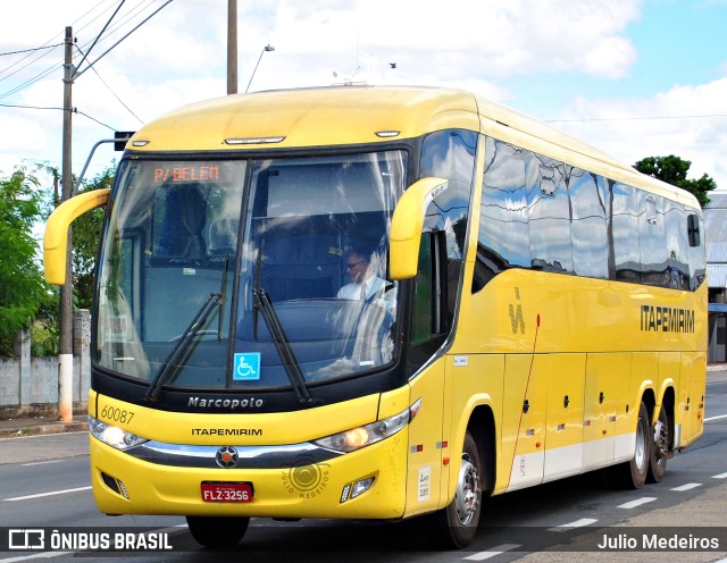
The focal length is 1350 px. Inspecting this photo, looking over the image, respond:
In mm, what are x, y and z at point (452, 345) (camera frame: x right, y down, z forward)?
(668, 481, 10141)

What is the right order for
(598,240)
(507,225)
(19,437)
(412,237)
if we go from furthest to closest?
(19,437) → (598,240) → (507,225) → (412,237)

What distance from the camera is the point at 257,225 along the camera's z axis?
948 cm

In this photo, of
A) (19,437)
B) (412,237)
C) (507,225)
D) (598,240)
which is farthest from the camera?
(19,437)

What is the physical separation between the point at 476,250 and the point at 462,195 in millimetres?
486

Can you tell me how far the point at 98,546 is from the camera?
1101cm

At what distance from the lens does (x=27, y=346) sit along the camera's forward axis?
29203 millimetres

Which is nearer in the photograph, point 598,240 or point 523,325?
point 523,325

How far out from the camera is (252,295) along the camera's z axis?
365 inches

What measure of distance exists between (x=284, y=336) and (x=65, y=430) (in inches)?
723

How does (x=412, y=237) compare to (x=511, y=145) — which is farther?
(x=511, y=145)

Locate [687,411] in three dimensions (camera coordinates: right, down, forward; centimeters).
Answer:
(429, 172, 1791)

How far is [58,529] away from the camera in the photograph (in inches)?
468

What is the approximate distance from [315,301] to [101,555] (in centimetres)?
293

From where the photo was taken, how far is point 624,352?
1500 cm

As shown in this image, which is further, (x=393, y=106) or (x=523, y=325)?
(x=523, y=325)

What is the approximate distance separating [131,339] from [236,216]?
1147 mm

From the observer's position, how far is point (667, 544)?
10875 mm

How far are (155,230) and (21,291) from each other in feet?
64.0

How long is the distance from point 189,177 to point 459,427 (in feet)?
9.07

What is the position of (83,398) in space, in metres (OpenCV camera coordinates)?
(-6.43, 2.70, 31.06)

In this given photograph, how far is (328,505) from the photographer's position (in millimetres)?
8898

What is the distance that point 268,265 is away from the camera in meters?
9.34
